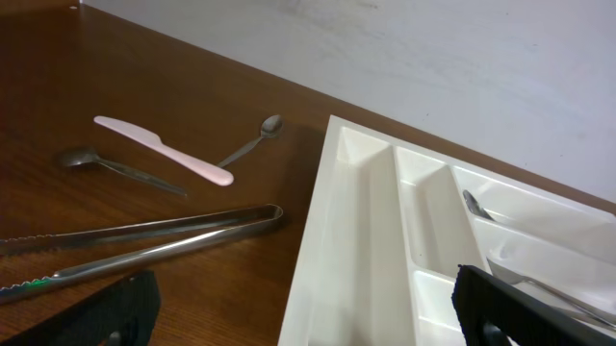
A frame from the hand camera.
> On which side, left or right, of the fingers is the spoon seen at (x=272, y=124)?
left
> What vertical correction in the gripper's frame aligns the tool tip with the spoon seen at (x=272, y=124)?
down by 2.6 in
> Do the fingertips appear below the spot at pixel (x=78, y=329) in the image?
no
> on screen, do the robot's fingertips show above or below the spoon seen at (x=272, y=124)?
below
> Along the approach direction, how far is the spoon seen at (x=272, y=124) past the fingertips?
14.8 in
